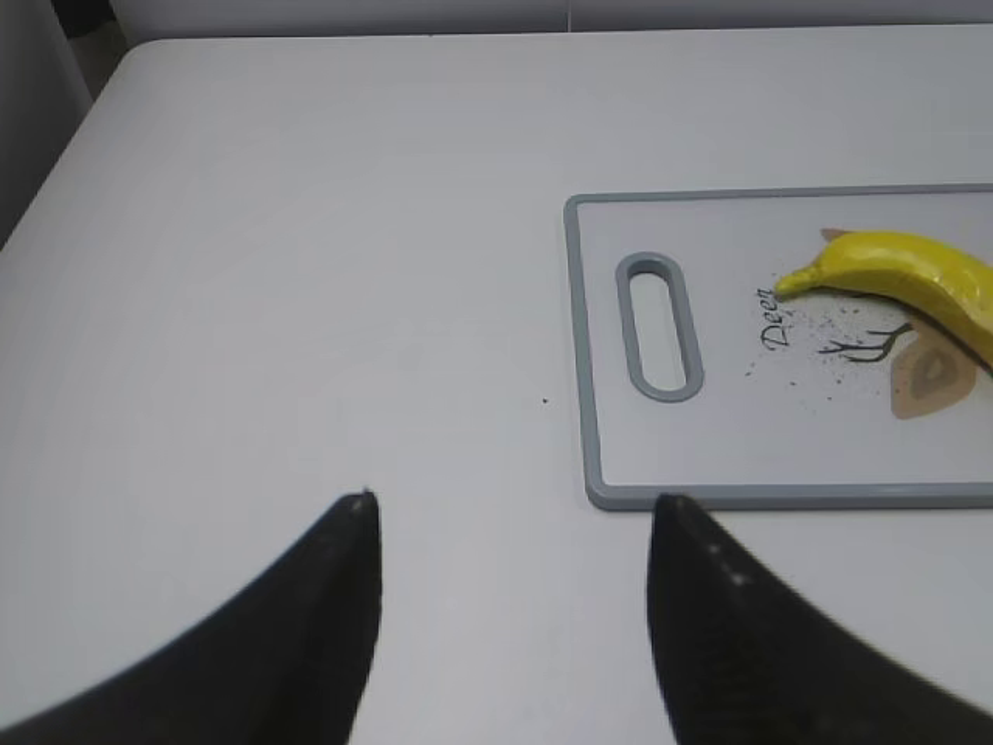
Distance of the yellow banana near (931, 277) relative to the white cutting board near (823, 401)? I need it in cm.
Roughly 9.3 cm

